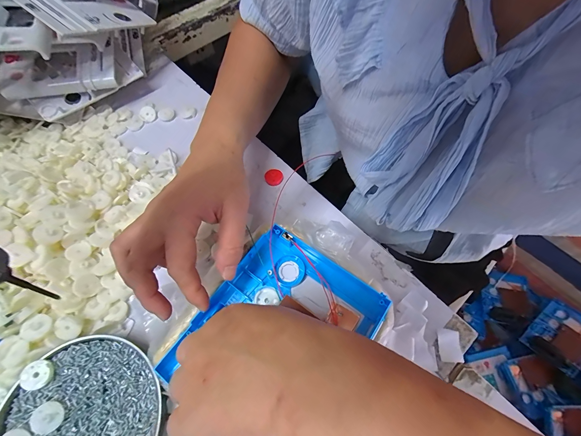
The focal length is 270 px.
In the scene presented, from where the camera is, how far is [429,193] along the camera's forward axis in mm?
207

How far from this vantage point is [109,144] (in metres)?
0.372

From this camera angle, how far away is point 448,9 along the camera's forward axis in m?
0.156

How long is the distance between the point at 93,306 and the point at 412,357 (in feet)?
1.032

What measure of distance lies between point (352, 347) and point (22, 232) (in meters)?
0.339

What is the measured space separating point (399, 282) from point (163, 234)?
0.772 ft

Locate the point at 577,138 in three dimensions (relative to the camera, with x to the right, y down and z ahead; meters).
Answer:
(0.150, -0.041, 0.141)

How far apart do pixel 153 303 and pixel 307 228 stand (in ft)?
0.498

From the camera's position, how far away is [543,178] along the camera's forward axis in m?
0.155

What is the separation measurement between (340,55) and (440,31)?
0.268ft

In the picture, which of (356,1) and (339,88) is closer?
(356,1)

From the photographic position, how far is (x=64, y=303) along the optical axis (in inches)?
10.29

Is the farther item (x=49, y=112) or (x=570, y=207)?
(x=49, y=112)

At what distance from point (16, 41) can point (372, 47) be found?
14.86 inches

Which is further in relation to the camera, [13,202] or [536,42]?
[13,202]

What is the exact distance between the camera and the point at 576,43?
129 mm

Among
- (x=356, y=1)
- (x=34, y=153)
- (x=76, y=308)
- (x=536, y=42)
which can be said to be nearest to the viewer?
(x=536, y=42)

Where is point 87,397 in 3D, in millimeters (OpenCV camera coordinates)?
(-181, 159, 240)

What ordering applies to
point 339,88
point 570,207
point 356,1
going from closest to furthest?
point 570,207 → point 356,1 → point 339,88

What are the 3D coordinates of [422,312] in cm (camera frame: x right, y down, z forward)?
(13.3, 9.5, 27.2)

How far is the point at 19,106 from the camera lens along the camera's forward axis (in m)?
0.372

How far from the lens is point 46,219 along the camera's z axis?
276mm

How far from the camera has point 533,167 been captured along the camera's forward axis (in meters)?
0.156
